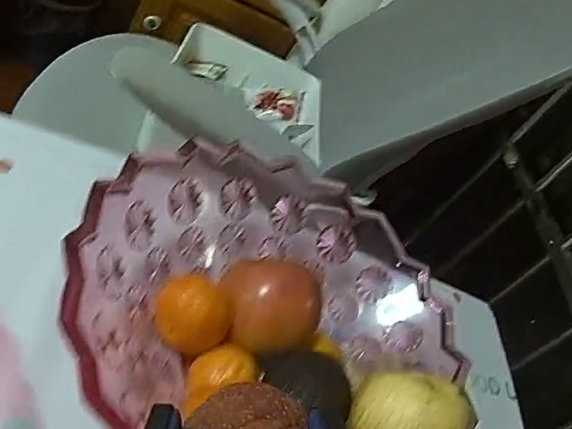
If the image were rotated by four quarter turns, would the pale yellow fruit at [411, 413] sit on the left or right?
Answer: right
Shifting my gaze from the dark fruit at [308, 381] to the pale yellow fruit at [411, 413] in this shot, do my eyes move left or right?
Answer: right
